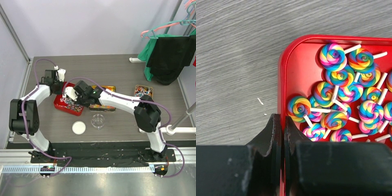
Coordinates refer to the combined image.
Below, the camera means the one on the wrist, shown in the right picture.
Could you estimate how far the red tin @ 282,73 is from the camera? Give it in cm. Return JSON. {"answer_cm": 13.2}
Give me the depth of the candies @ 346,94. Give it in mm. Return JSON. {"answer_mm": 164}
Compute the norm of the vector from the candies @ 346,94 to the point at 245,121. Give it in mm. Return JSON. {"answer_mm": 126}
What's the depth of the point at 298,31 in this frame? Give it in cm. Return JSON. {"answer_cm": 17.9}
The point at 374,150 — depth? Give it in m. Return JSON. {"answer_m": 0.034}
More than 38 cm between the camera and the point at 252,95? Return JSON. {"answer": false}
